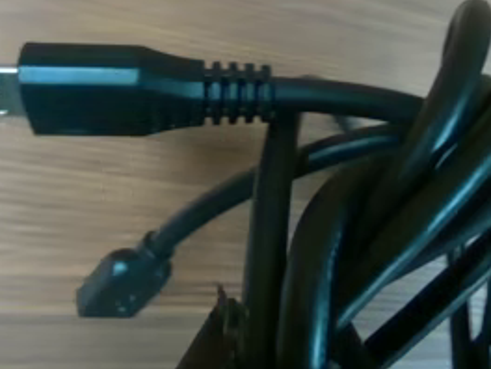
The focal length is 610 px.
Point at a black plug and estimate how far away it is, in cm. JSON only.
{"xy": [127, 278], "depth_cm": 17.2}
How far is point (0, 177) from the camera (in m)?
0.164
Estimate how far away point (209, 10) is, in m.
0.188
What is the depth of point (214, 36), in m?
0.189
